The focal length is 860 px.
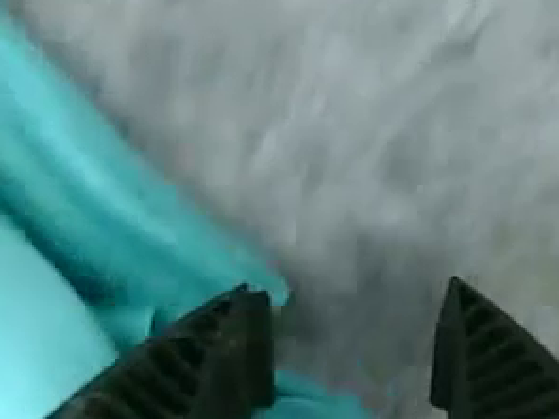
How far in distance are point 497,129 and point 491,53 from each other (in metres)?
0.012

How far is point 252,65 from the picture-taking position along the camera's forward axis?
127 mm

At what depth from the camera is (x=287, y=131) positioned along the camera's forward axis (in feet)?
0.431

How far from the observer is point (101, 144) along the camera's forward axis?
0.134m

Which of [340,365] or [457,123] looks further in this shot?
[340,365]

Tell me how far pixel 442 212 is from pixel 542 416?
43mm

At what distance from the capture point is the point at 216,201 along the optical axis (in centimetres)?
13.8

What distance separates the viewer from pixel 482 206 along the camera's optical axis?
13.4cm

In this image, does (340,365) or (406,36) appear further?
(340,365)

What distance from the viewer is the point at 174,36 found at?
12.6cm

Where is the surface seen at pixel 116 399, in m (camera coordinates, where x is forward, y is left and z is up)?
(0.105, 0.020, -0.023)

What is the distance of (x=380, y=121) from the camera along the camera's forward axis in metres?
0.129

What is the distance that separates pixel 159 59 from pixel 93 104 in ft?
0.042

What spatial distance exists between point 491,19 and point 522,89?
12mm

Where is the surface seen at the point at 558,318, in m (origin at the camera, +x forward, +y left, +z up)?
(0.143, -0.047, -0.018)

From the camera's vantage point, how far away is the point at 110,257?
0.139m

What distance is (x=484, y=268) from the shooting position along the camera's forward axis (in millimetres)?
139

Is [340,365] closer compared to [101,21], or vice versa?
[101,21]

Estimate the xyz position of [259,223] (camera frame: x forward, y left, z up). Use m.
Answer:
(0.139, 0.003, -0.002)

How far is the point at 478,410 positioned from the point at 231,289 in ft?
0.171
